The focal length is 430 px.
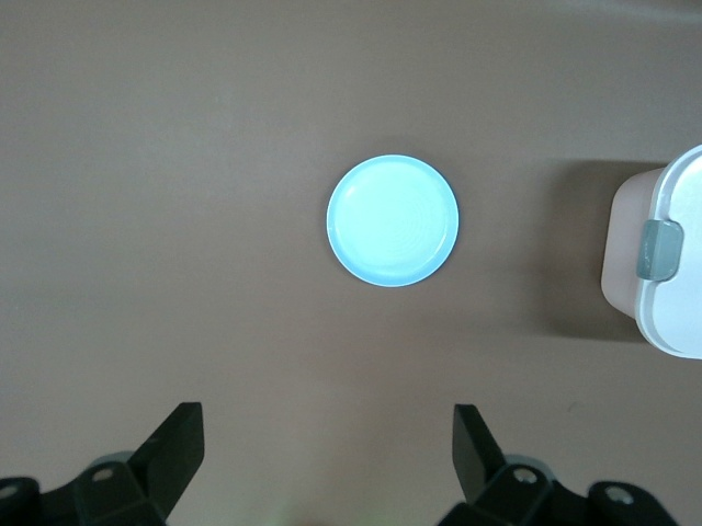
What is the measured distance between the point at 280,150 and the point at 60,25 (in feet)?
1.181

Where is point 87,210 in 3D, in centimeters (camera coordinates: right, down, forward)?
(-40.7, -8.7, 64.3)

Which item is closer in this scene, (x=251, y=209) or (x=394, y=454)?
(x=251, y=209)

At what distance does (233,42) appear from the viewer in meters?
0.595

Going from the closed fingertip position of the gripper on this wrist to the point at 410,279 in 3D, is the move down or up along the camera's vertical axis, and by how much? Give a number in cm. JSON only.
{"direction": "up", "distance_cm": 4.5}

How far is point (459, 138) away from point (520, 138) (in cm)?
8.5

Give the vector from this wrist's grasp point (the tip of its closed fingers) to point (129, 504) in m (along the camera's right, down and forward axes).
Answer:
(-0.037, -0.012, -0.076)

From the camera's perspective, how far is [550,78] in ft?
1.897

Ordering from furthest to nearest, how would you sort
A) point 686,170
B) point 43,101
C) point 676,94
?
point 43,101 > point 676,94 > point 686,170

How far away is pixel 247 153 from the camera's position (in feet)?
2.022

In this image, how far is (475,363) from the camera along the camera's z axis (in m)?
0.644

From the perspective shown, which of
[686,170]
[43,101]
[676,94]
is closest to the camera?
[686,170]

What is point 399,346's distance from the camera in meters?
0.647

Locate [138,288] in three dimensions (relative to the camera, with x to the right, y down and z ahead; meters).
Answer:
(-0.335, 0.033, 0.656)

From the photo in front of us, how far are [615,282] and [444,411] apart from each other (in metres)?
0.307

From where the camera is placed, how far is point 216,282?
648 millimetres

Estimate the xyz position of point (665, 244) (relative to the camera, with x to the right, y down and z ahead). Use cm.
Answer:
(33.3, -2.4, 45.2)

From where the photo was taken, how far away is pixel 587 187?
59.6cm

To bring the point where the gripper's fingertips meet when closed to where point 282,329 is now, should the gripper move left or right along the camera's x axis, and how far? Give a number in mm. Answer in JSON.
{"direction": "left", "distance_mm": 100}

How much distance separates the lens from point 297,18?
585mm

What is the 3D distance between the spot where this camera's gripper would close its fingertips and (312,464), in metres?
0.582

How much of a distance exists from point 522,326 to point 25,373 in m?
0.794

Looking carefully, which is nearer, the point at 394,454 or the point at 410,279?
the point at 410,279

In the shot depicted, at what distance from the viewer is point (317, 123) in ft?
1.983

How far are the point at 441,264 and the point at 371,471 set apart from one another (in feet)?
1.156

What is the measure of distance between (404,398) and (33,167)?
0.666 m

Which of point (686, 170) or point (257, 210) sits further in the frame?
point (257, 210)
